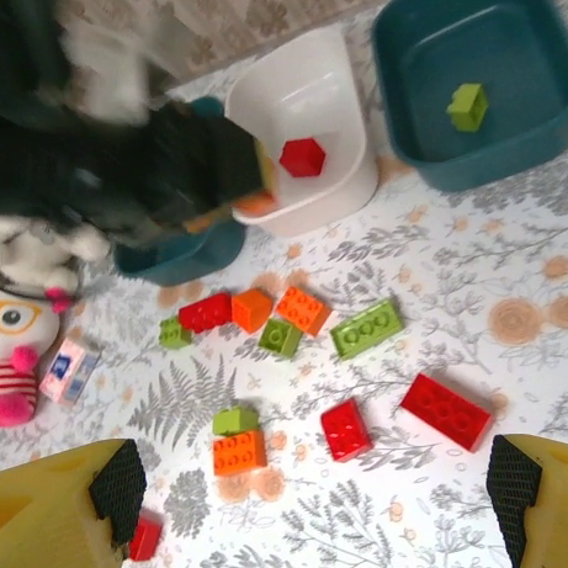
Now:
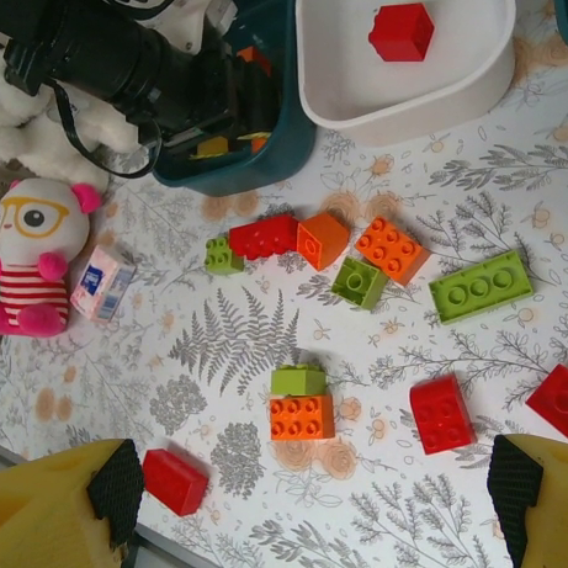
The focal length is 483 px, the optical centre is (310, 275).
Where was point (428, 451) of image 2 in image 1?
[338, 462]
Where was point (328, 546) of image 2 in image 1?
[264, 563]
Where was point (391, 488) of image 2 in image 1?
[312, 500]
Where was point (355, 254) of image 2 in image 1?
[275, 315]
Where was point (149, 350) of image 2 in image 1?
[110, 422]
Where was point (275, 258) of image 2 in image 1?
[216, 329]
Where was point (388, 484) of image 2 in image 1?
[310, 497]
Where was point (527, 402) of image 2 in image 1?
[402, 406]
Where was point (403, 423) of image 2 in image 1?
[319, 444]
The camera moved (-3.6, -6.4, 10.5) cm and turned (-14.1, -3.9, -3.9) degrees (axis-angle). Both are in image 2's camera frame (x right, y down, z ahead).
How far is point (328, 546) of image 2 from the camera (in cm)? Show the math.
Same point in image 1: (264, 563)
Lens distortion: small
Without the rotation = (264, 563) rotated by (14.1, 3.9, 3.9) degrees = (287, 417)
Disparity in y = 417 - 546 = -129 px
Pixels from centre = 417 - 275 = 142 px
Depth = (focal length · move down - pixels from centre · move ahead) / disparity = (483 · (-6.4) - 142 · 10.5) / (-129) = (-3091.2 - 1491) / (-129) = -4582.2 / (-129) = 35.5 cm
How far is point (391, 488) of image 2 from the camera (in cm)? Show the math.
Same point in image 1: (312, 500)
Lens distortion: small
Without the rotation = (312, 500) rotated by (14.1, 3.9, 3.9) degrees = (333, 369)
Disparity in y = 369 - 488 = -119 px
Pixels from centre = 369 - 275 = 94 px
Depth = (focal length · move down - pixels from centre · move ahead) / disparity = (483 · (-6.4) - 94 · 10.5) / (-119) = (-3091.2 - 987) / (-119) = -4078.2 / (-119) = 34.3 cm
